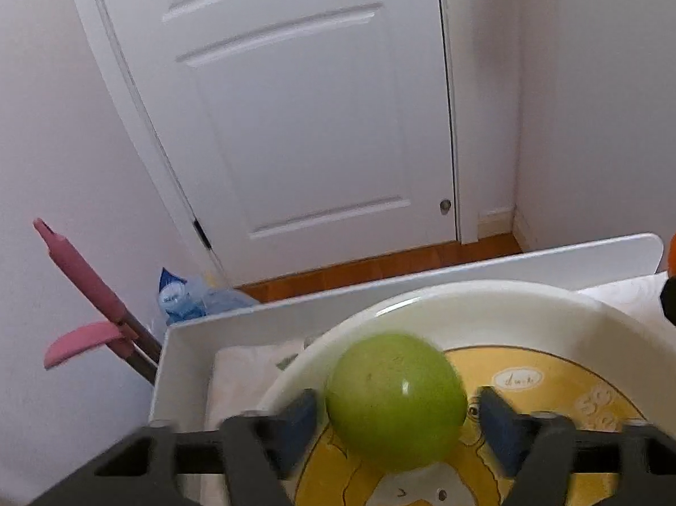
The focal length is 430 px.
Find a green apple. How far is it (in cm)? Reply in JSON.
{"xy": [396, 401], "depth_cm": 13.4}
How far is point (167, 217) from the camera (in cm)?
106.0
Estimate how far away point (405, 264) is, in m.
1.34
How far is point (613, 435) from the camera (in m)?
0.09
